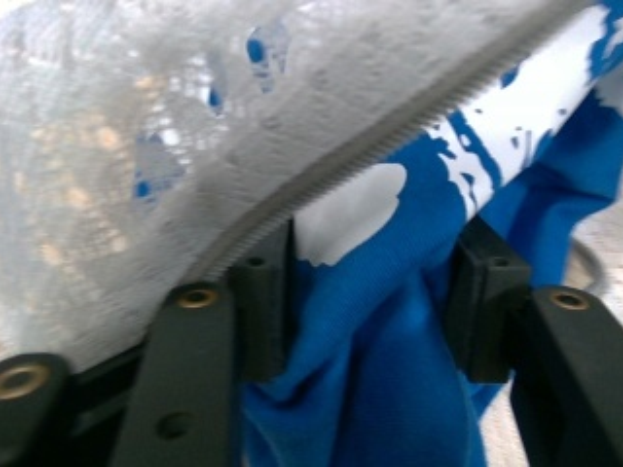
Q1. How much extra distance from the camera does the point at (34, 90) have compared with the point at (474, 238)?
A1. 2.5 inches

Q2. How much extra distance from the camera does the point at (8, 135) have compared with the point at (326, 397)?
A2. 2.6 inches

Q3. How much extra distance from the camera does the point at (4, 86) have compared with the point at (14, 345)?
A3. 1.2 inches

